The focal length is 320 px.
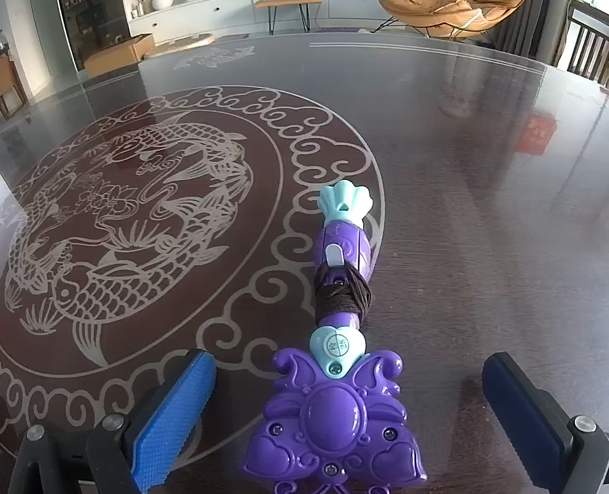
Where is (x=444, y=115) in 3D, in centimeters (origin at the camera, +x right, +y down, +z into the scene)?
(11.3, -11.2, 23.6)

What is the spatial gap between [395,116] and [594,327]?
20.5 cm

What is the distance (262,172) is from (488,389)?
0.17 metres

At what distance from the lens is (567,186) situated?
17.8cm

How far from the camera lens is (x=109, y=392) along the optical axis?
4.54 inches

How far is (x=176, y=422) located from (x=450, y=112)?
283 mm

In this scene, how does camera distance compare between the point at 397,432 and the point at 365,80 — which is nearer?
the point at 397,432

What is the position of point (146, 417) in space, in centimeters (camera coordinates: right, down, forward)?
(-4.5, 4.5, 7.2)

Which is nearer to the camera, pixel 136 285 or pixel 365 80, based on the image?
pixel 136 285

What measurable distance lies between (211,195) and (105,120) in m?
0.23

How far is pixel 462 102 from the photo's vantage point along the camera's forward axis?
0.25m

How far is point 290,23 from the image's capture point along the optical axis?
7.144 ft

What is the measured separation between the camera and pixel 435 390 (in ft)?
0.35

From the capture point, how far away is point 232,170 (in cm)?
20.2

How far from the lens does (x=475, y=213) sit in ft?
0.54

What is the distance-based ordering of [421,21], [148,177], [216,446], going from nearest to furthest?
[216,446]
[148,177]
[421,21]

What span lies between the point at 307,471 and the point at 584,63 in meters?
2.51

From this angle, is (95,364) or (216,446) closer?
(216,446)

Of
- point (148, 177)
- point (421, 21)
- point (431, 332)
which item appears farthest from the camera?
point (421, 21)

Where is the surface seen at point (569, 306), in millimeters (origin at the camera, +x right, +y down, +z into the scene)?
(133, 29, 121)

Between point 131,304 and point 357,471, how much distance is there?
127 millimetres

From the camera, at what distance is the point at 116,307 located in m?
0.14

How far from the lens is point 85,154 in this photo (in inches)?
10.05
